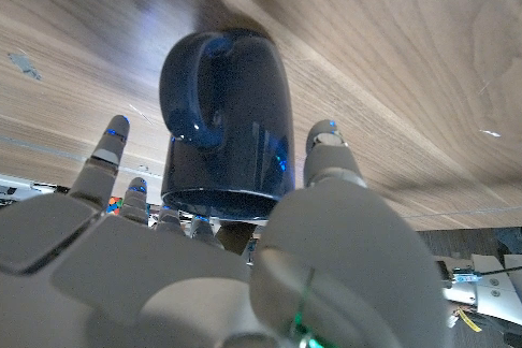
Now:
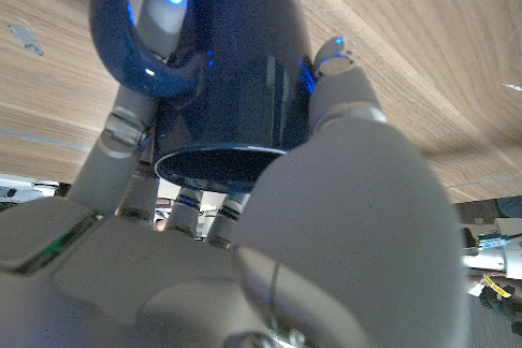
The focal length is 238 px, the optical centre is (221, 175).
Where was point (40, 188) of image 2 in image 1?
[39, 187]
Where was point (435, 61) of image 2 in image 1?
[412, 107]
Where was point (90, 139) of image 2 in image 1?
[85, 150]
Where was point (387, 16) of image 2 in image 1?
[361, 67]
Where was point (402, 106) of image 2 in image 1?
[384, 142]
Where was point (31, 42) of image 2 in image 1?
[29, 68]
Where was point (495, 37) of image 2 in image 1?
[466, 91]
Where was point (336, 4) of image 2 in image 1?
[312, 55]
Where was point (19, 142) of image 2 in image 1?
[18, 148]
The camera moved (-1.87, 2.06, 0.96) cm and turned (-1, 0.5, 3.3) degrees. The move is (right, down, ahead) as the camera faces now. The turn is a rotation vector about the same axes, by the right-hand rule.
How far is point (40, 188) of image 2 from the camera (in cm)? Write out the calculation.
In image 1: (39, 187)
Lens distortion: small
Corrected for the turn = (39, 187) rotated by (1, -0.5, -3.3) degrees = (37, 193)
Disparity in y = 193 - 188 = 5 px, too small to triangulate
Estimated depth ≈ 63.1 cm
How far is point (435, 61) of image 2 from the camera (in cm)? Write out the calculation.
In image 1: (412, 107)
Lens distortion: small, but non-square pixels can throw off triangulation
Estimated depth ≈ 20.7 cm
